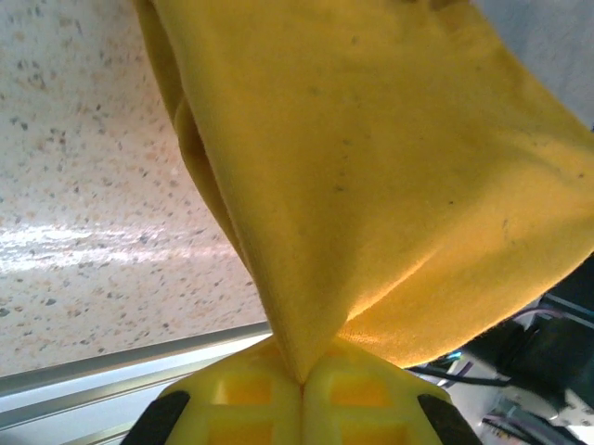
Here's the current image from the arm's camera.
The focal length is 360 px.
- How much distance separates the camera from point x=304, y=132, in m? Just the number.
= 0.133
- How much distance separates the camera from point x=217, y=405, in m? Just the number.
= 0.060
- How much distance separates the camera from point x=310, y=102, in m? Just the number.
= 0.143
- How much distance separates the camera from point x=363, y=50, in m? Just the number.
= 0.174
